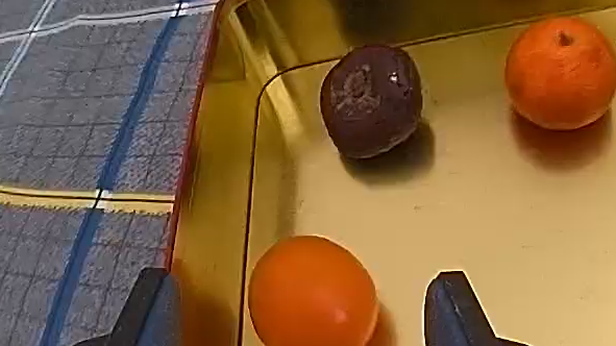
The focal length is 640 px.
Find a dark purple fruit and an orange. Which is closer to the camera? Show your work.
Dark purple fruit: at (374, 92), depth ≈ 20.6 cm
Orange: at (559, 64), depth ≈ 18.5 cm
Compare the depths: 18.5 < 20.6
Closer to the camera: orange
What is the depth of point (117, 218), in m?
0.242
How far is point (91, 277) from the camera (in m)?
0.228
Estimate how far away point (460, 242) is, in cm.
19.1
